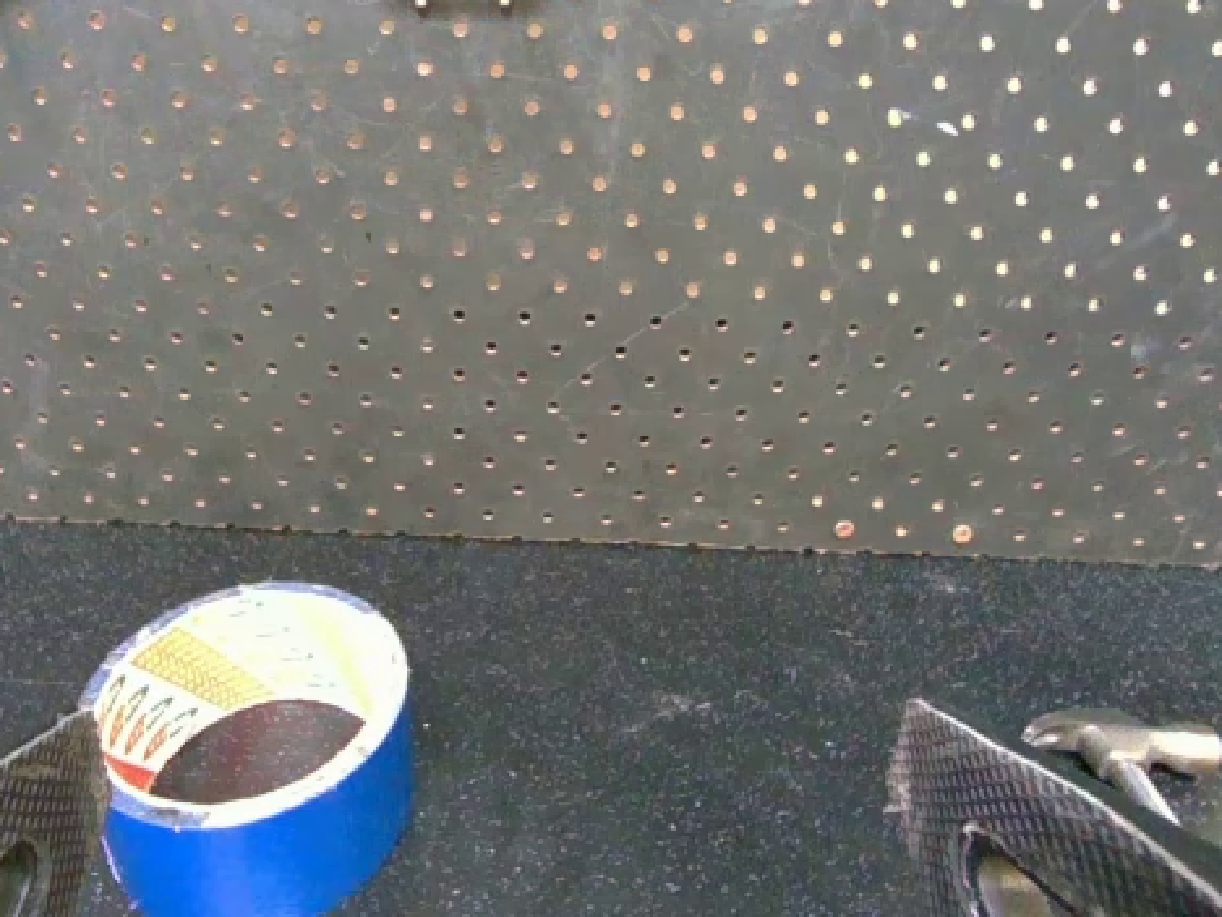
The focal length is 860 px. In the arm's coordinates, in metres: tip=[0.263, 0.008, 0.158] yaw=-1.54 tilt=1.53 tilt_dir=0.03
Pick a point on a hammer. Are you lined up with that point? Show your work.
Hammer: pixel (1124, 745)
Going straight down, the gripper lands: below the picture
Error right in the picture ≈ 0.196 m
Error up in the picture ≈ 0.117 m
Picture right, in the arm's axes = (cos(yaw), sin(yaw)) = (cos(-1.54), sin(-1.54)) = (0.031, -1.000)
Picture up, in the arm's axes = (-sin(yaw), cos(yaw)) = (1.000, 0.031)
Move = error right × picture right + error up × picture up = 0.196 × (0.031, -1.000) + 0.117 × (1.000, 0.031) = (0.123, -0.192) m
New position = tip + move = (0.263, 0.008) + (0.123, -0.192) = (0.386, -0.184) m
Length of the move = √(0.123² + (-0.192)²) = 0.228 m
Lined up (within 0.02 m)? 0.228 ≥ 0.02, so no
